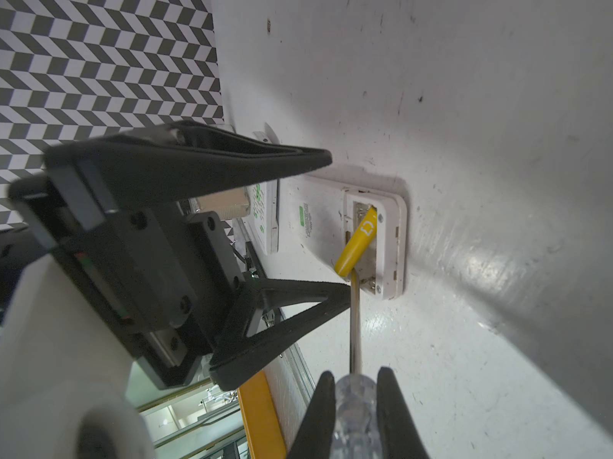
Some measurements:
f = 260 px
In this photo, does point (342, 86) lie less than 40 cm from the point the shot was taken from?
yes
In this photo, does point (487, 197) lie less than 4 cm from the point the shot was taken from?
no
In this photo, does point (214, 373) lie less than 20 cm from the point the shot was taken from?
yes
In this photo, does point (471, 427) lie less than 4 cm from the point the shot was taken from?
no
In this photo, does point (568, 218) lie less than 10 cm from the point the shot was taken from?
yes
